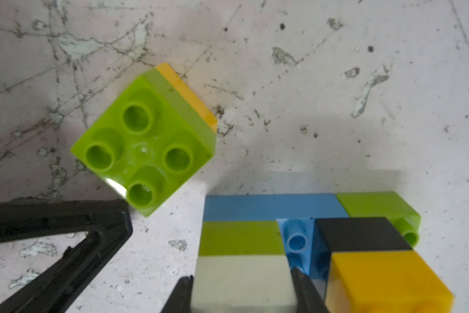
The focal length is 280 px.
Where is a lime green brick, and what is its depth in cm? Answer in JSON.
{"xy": [228, 237], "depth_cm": 10.5}
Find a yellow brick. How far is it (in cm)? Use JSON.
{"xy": [388, 300], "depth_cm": 8.3}
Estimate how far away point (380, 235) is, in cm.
10.8
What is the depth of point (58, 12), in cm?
10.6
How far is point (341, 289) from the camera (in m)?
0.091
